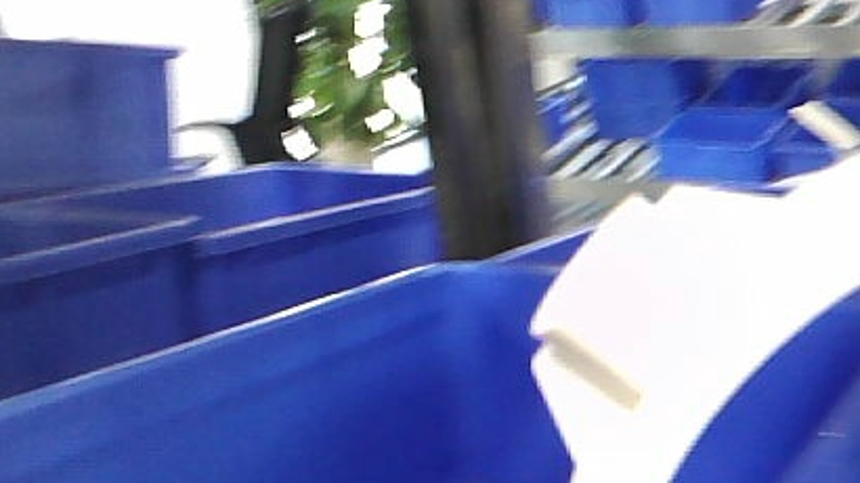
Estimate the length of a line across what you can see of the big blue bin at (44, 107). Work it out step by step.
Actual size ≈ 13.8 cm
Edges: (44, 43), (44, 181)
Apparent size = 181 - 43 = 138 px
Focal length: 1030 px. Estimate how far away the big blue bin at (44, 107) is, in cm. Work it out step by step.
Distance = focal length × actual size / apparent size = 1030 × 13.8 / 138 = 103.0 cm
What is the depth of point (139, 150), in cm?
113.9
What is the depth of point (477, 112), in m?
0.837
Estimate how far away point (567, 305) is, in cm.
12.3
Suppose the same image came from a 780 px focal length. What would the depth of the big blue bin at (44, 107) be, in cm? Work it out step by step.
Distance = focal length × actual size / apparent size = 780 × 13.8 / 138 = 78.0 cm
